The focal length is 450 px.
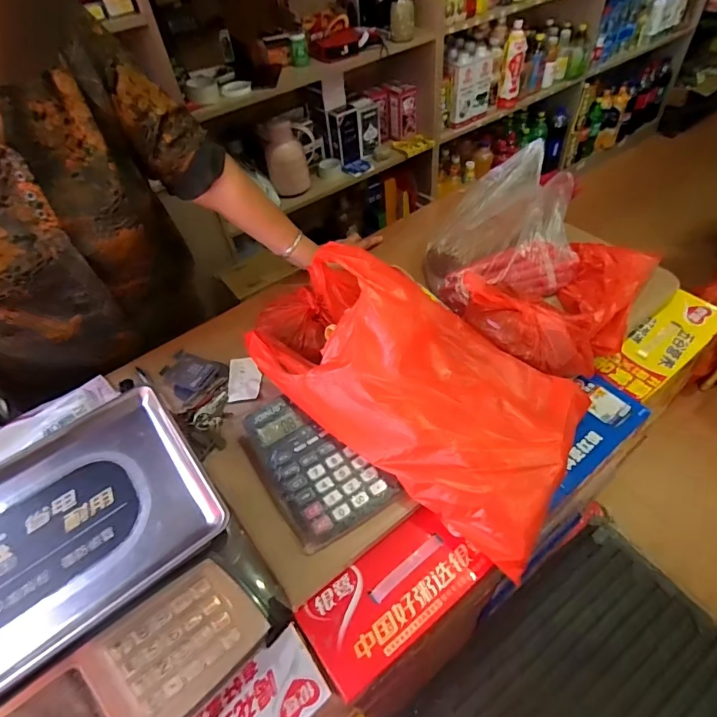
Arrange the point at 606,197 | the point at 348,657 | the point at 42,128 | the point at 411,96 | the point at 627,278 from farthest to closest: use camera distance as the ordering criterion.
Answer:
the point at 606,197 > the point at 411,96 > the point at 627,278 > the point at 42,128 > the point at 348,657

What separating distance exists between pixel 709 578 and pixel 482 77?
1972 millimetres

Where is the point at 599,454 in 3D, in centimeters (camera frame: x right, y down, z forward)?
(33.4, 13.2, 62.2)

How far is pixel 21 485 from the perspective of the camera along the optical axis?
526 millimetres

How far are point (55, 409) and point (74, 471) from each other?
13.5cm

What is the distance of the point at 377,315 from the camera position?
0.587 metres

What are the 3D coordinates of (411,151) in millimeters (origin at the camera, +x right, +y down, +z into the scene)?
(196, -762, 1656)

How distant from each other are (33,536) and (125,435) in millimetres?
133

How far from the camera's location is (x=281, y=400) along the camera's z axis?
24.79 inches

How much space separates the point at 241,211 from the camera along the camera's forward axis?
75.6cm

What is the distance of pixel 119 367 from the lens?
2.546 feet

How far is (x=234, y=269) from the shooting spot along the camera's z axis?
1.428 m

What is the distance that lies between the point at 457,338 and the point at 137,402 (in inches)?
16.96

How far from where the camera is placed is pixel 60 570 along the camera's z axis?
45.6cm

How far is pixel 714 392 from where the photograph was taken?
4.843 ft

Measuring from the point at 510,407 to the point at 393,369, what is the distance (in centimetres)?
15.7

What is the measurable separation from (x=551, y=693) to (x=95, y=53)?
60.75 inches

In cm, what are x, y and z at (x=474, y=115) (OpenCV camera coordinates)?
(46.2, -96.9, 179.5)

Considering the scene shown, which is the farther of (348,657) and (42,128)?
(42,128)

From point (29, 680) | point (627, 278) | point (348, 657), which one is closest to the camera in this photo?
point (29, 680)

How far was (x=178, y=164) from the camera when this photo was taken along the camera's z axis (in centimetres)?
68.2

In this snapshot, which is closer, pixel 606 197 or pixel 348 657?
pixel 348 657

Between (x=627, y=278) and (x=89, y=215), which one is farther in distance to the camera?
(x=627, y=278)
